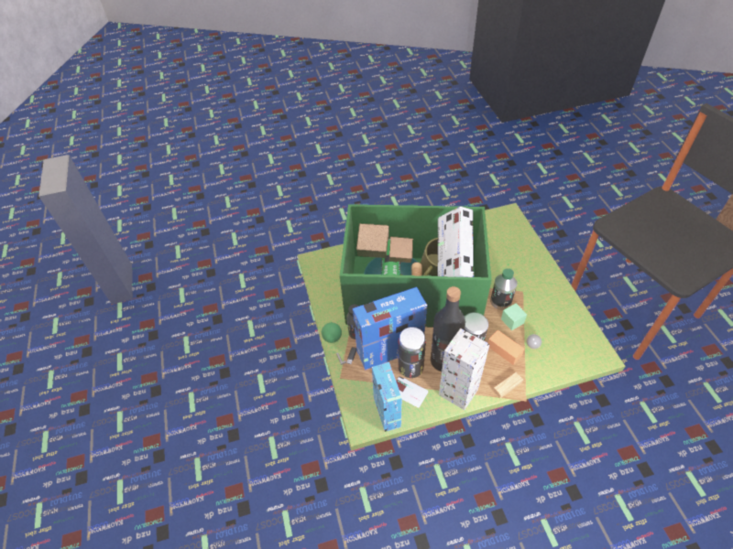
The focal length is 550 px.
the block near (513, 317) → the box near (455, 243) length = 0.3m
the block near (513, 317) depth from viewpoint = 1.5m
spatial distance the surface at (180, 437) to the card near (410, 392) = 1.2m
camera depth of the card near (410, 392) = 1.4m
